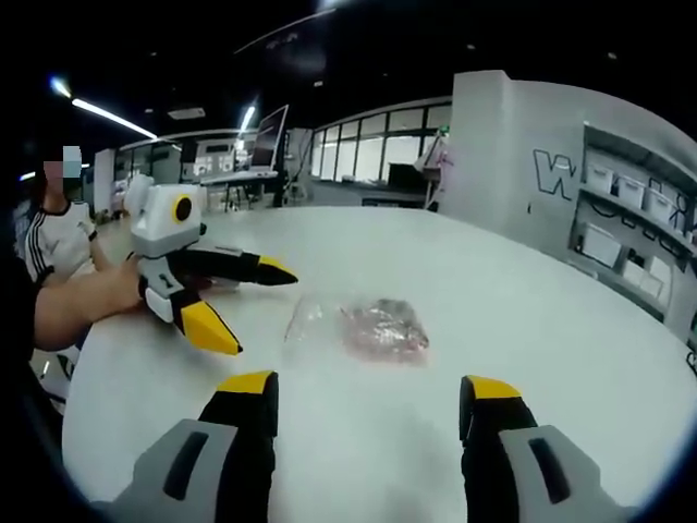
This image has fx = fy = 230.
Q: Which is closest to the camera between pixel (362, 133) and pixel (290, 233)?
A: I'd say pixel (290, 233).
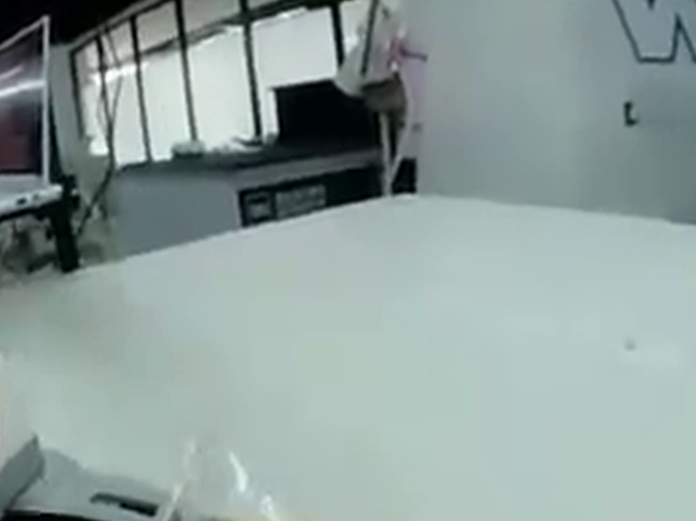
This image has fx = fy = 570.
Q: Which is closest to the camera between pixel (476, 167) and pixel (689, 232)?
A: I'd say pixel (689, 232).
